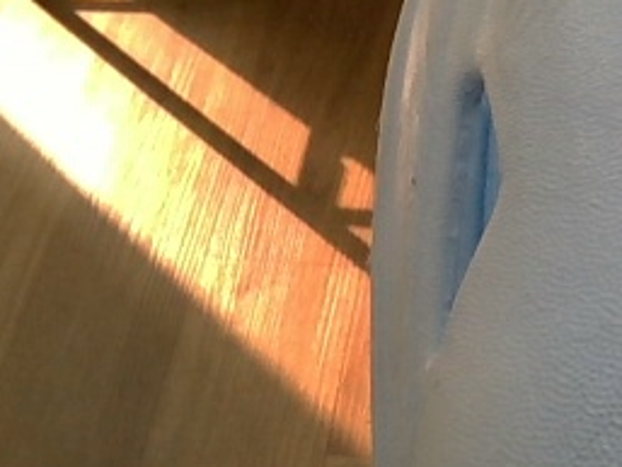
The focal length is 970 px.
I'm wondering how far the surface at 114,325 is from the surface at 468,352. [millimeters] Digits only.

571

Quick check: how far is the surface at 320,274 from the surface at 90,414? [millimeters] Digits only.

169

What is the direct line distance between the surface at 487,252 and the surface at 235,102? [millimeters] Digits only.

657

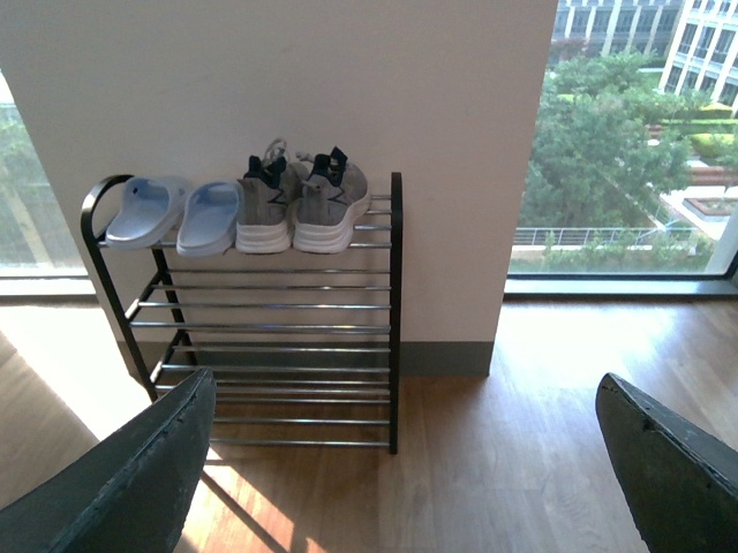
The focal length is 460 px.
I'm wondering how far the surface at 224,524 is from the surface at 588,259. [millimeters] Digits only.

1139

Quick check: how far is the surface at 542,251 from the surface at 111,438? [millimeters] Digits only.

1340

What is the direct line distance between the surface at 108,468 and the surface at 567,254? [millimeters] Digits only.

1378

